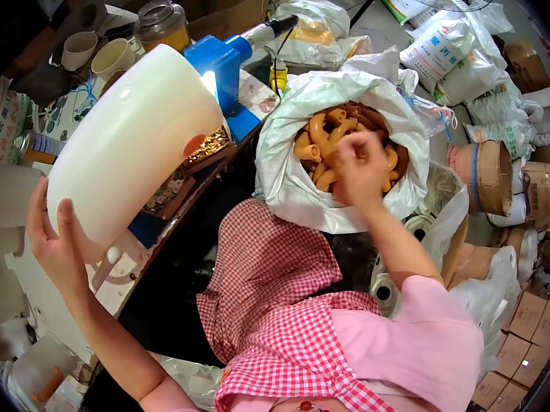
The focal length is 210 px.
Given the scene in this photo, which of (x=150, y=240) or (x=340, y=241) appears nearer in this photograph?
(x=150, y=240)

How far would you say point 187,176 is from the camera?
0.336 meters

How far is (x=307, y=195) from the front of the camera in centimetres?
47.1

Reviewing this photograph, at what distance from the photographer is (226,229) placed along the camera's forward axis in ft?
1.666

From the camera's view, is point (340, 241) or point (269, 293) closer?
point (269, 293)

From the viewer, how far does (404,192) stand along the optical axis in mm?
429

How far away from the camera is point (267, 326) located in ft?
0.951

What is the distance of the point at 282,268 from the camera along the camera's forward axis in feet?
1.560

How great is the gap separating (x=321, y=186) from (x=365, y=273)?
14.23 inches

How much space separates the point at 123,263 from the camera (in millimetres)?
369

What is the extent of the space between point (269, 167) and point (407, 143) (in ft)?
0.986

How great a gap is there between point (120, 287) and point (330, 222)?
1.692ft

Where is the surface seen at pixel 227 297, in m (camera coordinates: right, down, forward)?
(-0.120, 0.230, 0.491)

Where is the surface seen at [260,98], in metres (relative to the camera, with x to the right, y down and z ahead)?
(-0.033, -0.234, 0.419)

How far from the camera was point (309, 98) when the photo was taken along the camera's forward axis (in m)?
0.333

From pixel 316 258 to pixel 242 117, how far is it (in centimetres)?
34.7

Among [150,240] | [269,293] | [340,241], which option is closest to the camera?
[150,240]

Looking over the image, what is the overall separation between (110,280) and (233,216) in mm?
353

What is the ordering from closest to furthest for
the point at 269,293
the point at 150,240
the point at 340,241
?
the point at 150,240 → the point at 269,293 → the point at 340,241

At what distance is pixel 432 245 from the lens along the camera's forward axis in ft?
1.951

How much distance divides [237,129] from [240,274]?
351 mm

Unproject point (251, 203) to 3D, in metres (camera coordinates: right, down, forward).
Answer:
(-0.057, -0.007, 0.524)

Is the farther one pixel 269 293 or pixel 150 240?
pixel 269 293
